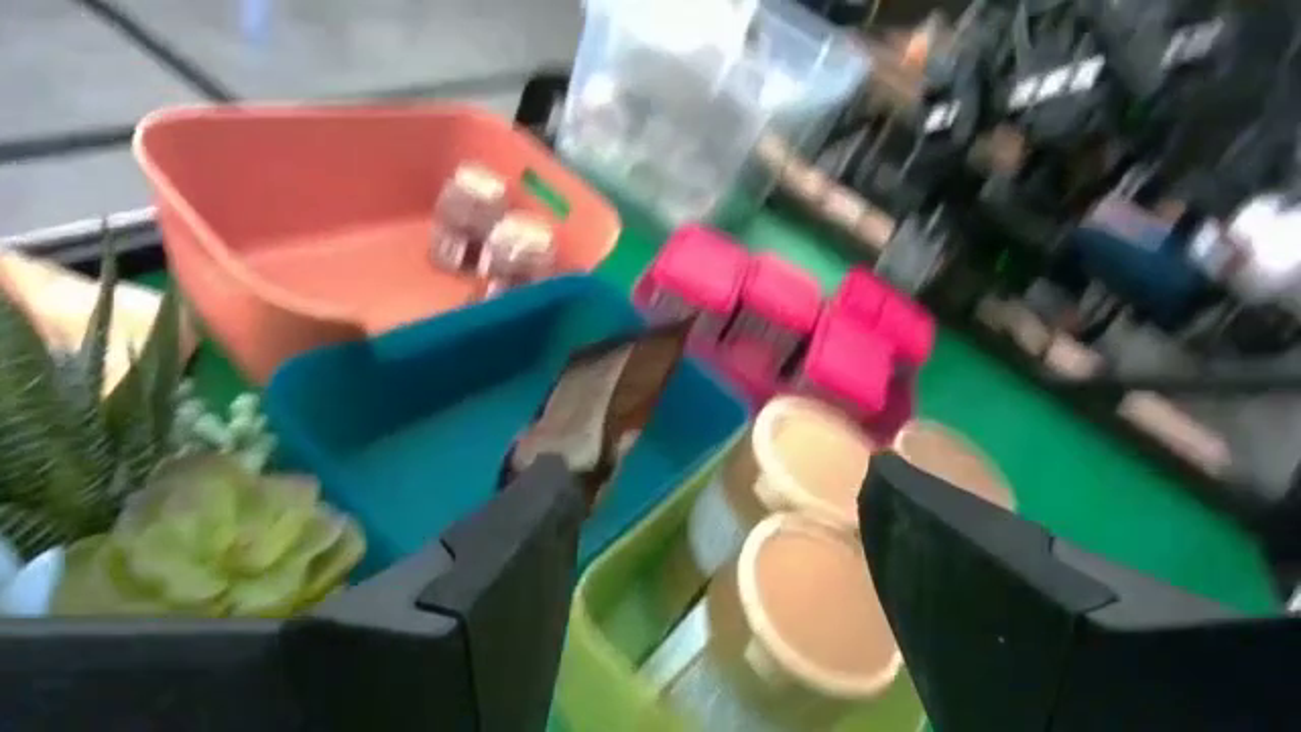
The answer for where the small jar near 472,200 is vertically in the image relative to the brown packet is up.
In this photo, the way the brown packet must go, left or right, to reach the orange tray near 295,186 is left.
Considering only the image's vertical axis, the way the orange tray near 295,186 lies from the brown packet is up.
